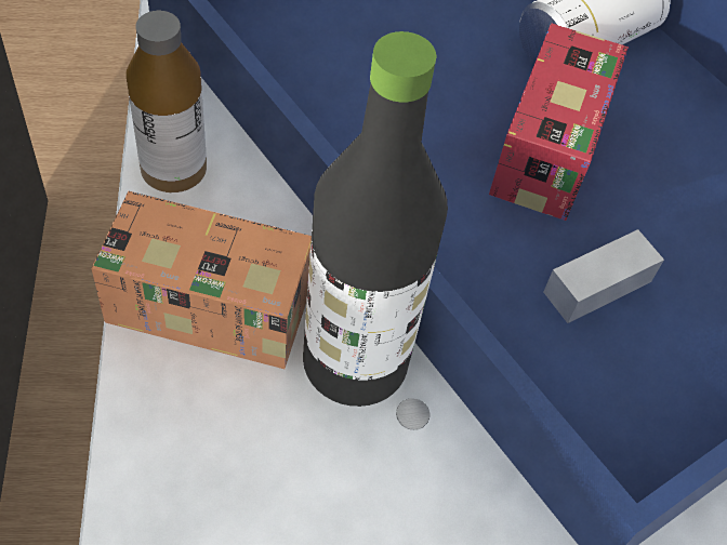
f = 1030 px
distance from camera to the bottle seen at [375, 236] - 56 cm
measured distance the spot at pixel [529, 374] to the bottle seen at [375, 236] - 23 cm
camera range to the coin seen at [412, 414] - 71 cm
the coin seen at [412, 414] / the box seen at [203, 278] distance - 17 cm
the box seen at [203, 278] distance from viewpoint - 68 cm
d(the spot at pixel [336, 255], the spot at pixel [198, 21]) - 33 cm
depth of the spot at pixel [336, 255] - 58 cm
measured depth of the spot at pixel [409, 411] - 72 cm
